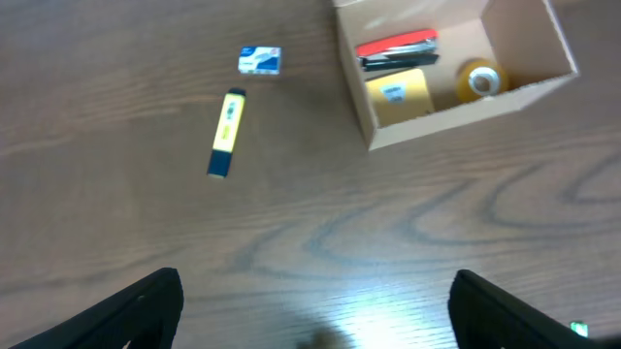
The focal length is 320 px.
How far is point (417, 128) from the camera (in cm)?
33.1
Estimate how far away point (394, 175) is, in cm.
38.6
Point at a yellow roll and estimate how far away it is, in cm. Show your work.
Location: (483, 79)
Endpoints: (457, 85), (504, 72)
Size in the image = sqrt((504 - 457)^2 + (85 - 72)^2) = 49 px
Physical size: about 5.4 cm
Distance from the camera = focal length * physical size / size in the image = 320 * 5.4 / 49 = 35.3 cm
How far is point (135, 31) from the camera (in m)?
0.45
